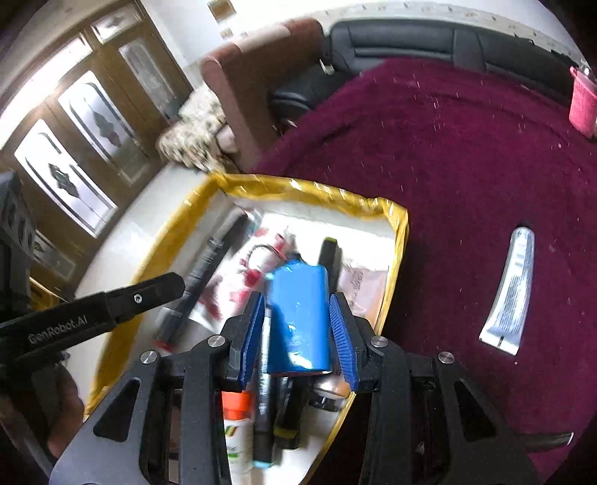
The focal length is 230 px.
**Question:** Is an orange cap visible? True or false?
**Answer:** True.

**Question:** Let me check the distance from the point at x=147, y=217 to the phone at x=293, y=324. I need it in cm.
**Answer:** Can't see any phone.

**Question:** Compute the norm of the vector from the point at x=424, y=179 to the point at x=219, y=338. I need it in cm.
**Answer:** 22.1

